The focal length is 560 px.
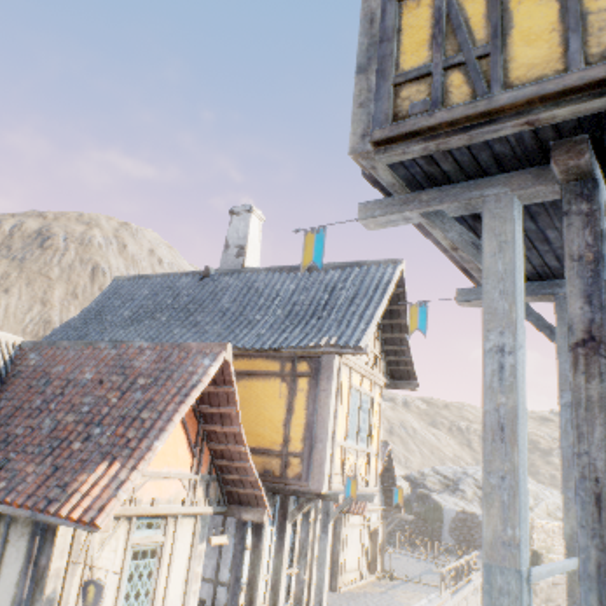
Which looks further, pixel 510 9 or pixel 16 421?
pixel 16 421

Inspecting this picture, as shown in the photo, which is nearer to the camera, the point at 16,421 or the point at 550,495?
the point at 16,421

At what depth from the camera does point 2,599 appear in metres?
8.01

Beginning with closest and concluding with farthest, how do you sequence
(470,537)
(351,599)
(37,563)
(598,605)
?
(598,605)
(37,563)
(351,599)
(470,537)

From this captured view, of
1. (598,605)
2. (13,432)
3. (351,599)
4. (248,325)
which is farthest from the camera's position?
(351,599)

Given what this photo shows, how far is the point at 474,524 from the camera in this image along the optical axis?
134 feet

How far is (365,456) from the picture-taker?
581 inches

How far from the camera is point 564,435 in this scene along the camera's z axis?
21.2ft

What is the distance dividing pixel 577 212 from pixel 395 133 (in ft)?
4.95

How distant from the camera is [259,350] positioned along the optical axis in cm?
1331

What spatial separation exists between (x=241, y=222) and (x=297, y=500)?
8671 millimetres

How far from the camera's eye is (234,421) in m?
10.7

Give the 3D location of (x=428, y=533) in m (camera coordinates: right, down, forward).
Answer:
(9.01, 16.70, 41.67)

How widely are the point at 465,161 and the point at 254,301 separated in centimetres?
1122

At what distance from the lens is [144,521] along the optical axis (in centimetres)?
978

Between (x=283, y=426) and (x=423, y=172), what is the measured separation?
29.8 feet

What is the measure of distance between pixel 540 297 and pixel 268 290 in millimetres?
9570

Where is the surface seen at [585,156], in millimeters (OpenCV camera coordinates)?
(2031, -1065, 4113)

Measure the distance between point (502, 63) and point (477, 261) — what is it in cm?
153

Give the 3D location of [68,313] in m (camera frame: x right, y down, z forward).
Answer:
(-32.85, 1.40, 76.57)

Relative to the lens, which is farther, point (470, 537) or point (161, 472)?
point (470, 537)

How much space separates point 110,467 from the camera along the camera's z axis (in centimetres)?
813

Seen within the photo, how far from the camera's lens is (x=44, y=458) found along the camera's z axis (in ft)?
28.7
